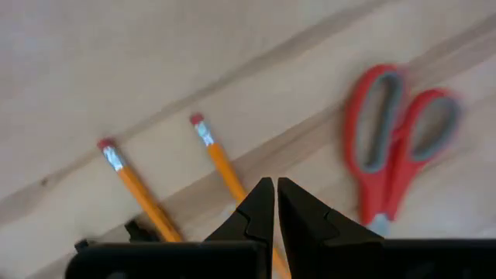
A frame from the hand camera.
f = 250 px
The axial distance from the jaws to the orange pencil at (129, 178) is 3 cm.
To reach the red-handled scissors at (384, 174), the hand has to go right.
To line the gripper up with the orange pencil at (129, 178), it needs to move 8 cm left.
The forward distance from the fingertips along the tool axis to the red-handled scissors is 5 cm.
